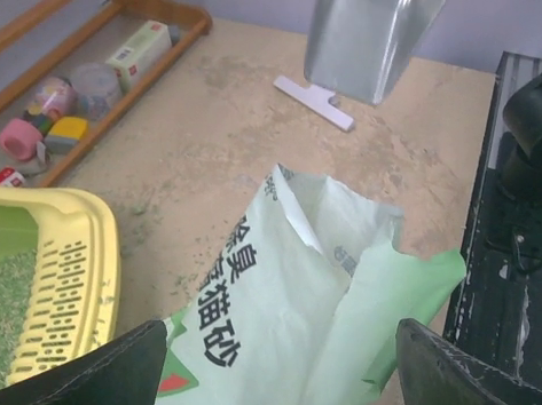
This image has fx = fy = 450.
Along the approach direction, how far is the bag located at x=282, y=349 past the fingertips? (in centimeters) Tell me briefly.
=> Something like 4.7 cm.
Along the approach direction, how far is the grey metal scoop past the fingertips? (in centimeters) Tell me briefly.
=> Something like 18.9 cm.
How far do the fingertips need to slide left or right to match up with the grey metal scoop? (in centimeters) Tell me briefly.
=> About 4.7 cm to the right.
